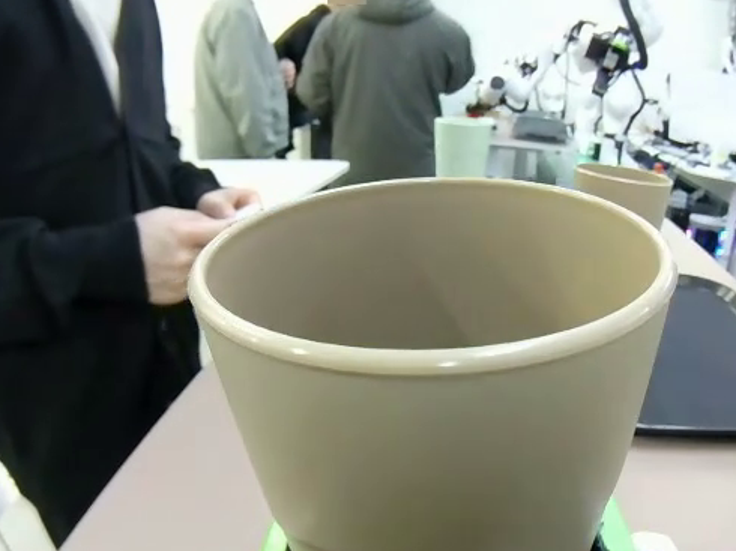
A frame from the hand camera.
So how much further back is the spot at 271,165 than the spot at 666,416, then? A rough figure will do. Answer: ~0.93 m
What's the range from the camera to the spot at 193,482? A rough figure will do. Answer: ~0.29 m
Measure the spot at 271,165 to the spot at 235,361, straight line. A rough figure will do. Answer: ~1.27 m
